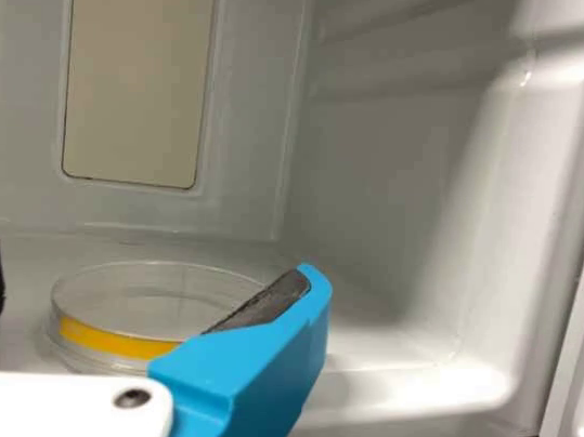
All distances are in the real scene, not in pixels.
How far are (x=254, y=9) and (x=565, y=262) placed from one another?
284 mm

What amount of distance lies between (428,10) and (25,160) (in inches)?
10.98

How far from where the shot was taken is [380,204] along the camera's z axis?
28.3cm

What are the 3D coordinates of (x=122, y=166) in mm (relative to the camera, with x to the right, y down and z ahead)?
(-126, -39, 363)

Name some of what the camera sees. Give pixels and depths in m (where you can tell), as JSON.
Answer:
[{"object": "petri dish", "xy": [154, 301]}, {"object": "incubator floor", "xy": [381, 344], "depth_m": 0.214}]

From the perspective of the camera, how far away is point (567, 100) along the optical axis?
176 mm

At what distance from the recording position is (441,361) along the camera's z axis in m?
0.206

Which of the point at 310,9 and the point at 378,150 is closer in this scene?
the point at 378,150

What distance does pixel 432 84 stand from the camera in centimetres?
24.7

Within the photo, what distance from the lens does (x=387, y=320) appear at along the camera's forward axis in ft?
0.791

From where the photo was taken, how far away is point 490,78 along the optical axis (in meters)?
0.211

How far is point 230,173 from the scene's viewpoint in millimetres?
388

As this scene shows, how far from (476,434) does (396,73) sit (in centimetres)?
18.8

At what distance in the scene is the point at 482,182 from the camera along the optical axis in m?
0.210

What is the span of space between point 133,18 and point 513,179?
0.275 meters

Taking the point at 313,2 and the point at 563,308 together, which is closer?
the point at 563,308

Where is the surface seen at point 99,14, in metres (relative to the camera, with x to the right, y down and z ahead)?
(-0.132, -0.139, 0.335)

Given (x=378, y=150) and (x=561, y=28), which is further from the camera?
(x=378, y=150)
